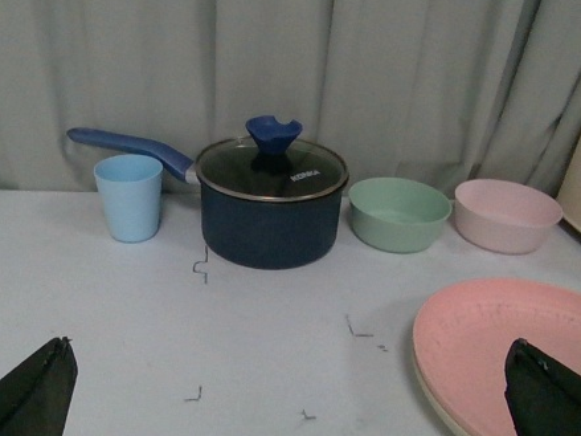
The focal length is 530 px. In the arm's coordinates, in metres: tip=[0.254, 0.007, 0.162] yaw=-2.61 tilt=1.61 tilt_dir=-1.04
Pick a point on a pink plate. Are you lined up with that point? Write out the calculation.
Pink plate: pixel (483, 337)
Going straight down, the gripper lands: below the picture
Error right in the picture: about 0.225 m
Error up in the picture: about 0.289 m
Picture right, in the arm's axes = (cos(yaw), sin(yaw)) = (cos(-2.61), sin(-2.61)) = (-0.862, -0.507)
Picture up, in the arm's axes = (-sin(yaw), cos(yaw)) = (0.507, -0.862)
Move = error right * picture right + error up * picture up = 0.225 * (-0.862, -0.507) + 0.289 * (0.507, -0.862) = (-0.047, -0.363) m
Goal = tip + move = (0.254, 0.007) + (-0.047, -0.363) = (0.207, -0.356) m
Distance to move = sqrt((-0.047)^2 + (-0.363)^2) = 0.366 m
Lined up (within 0.02 m)? 0.366 >= 0.02, so no
